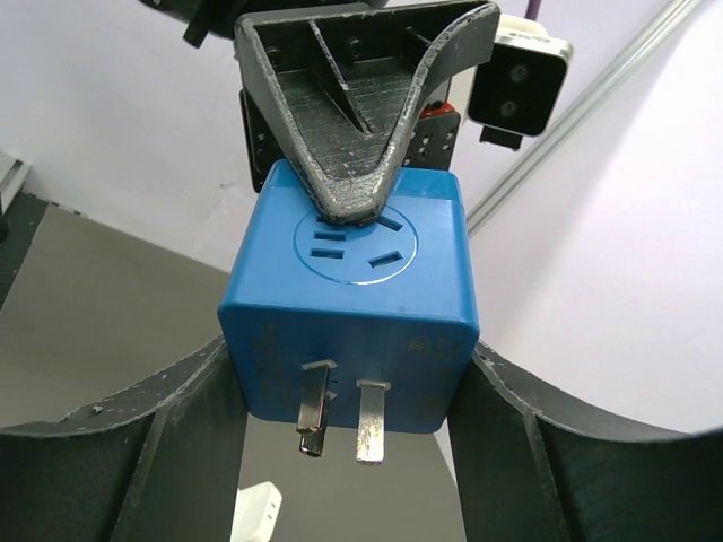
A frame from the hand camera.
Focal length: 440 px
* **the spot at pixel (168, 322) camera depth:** 610 millimeters
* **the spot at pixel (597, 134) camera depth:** 810 millimeters
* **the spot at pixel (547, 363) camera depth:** 727 millimeters
